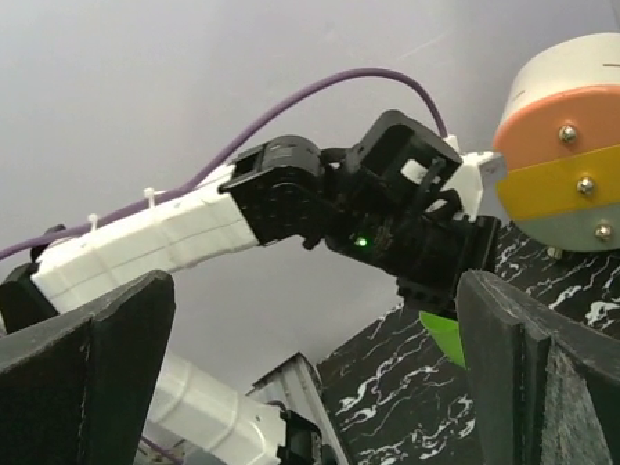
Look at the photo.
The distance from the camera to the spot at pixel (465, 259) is 0.456 m.
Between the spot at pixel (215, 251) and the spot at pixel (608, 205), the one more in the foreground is the spot at pixel (215, 251).
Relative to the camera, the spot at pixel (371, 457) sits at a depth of 0.681 m.
